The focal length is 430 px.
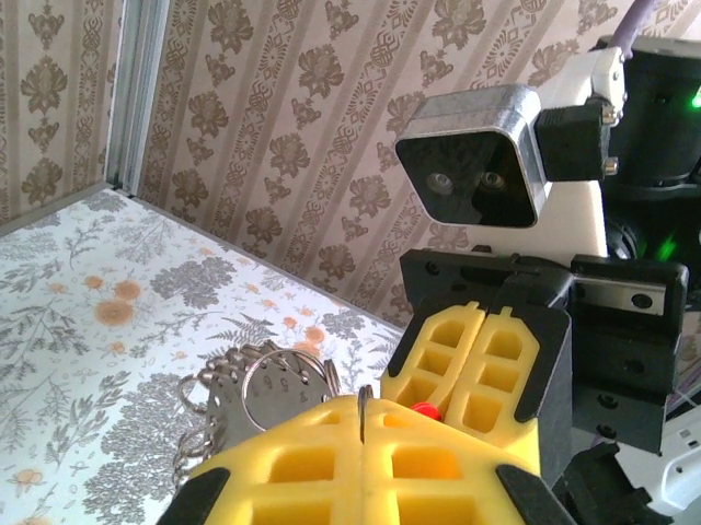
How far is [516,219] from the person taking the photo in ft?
0.46

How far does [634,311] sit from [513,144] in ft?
0.25

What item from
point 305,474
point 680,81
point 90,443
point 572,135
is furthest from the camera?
point 90,443

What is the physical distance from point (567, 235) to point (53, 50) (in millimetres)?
612

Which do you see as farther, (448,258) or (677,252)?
(677,252)

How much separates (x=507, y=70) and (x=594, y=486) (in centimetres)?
49.4

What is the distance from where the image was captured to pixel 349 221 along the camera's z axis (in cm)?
70.0

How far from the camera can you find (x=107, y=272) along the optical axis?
0.54m

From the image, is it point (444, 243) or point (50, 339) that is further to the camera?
point (444, 243)

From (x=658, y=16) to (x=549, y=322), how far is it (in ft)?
1.84

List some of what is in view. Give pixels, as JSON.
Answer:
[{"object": "green light", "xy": [697, 100]}]

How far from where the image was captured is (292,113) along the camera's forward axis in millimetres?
635

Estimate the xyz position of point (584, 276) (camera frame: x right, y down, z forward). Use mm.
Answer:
(83, 5, 153)

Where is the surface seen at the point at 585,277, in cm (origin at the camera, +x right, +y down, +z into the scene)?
(8.3, 0.5, 15.2)

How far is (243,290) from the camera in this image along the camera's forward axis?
61.9cm

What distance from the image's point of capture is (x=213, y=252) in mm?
658

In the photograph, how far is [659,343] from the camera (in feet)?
0.46

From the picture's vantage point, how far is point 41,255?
518 mm
